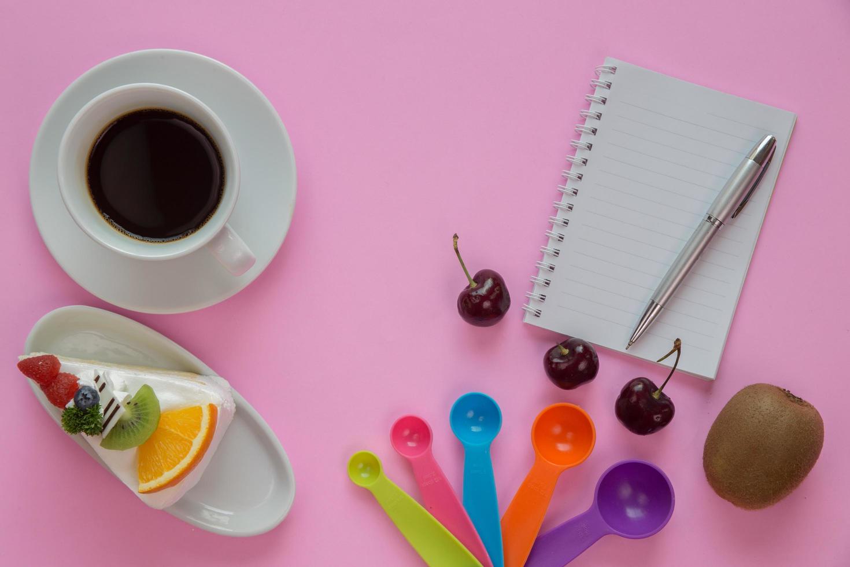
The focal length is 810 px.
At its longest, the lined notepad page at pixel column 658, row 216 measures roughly 15.3 centimetres.
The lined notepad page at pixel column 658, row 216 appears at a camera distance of 45.1 centimetres.
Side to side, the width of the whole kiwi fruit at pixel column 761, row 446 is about 5.6 centimetres.
